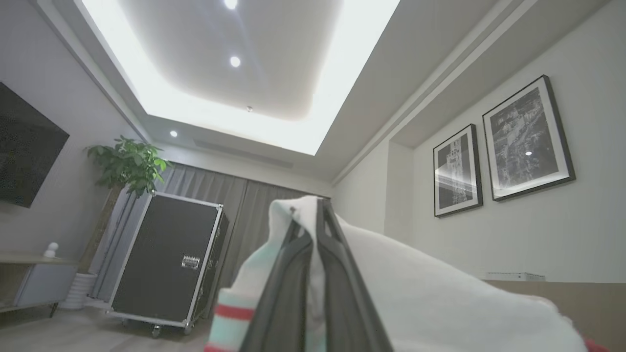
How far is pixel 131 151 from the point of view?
2.719m

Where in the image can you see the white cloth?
(415, 294)

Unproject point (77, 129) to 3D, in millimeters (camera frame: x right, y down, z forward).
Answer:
(-2292, -553, 2225)

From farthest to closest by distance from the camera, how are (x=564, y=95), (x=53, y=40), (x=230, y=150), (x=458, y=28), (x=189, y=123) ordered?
(x=230, y=150) > (x=189, y=123) > (x=53, y=40) > (x=458, y=28) > (x=564, y=95)

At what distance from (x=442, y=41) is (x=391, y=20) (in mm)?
400

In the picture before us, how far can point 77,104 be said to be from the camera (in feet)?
7.124

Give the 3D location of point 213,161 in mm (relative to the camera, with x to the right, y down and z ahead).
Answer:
(-1572, -396, 3777)

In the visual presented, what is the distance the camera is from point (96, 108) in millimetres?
2411

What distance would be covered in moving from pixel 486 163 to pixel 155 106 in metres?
3.525

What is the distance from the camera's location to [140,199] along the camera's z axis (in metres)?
3.276

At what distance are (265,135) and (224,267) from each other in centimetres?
194.0

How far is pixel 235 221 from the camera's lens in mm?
3602

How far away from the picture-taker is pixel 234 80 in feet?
8.073

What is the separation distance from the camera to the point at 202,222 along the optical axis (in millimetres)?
2438

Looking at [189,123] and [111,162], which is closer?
[111,162]

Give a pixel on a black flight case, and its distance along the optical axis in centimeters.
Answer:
[166,259], 225.3 centimeters

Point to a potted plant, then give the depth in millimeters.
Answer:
(127, 165), 2631 millimeters

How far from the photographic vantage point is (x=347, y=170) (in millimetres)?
3368

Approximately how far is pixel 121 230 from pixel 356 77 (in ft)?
11.339

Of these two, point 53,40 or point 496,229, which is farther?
point 53,40
